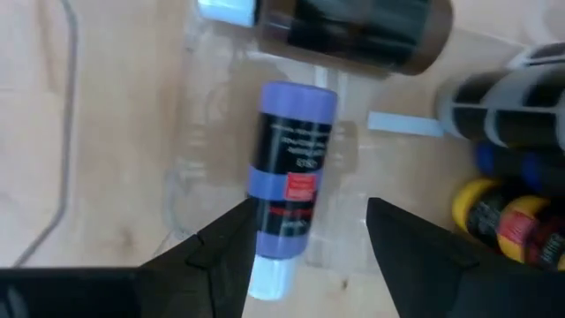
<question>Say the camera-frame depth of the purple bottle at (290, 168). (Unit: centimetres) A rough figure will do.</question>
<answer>12</answer>
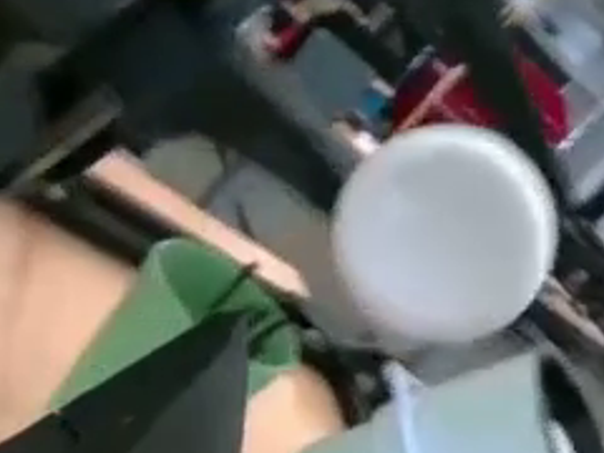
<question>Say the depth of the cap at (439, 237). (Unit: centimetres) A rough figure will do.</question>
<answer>12</answer>
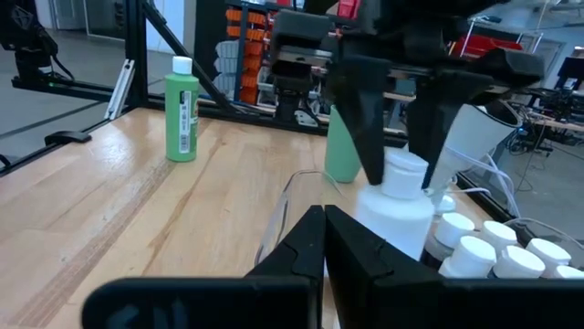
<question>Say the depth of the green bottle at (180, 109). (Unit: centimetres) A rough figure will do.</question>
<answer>45</answer>
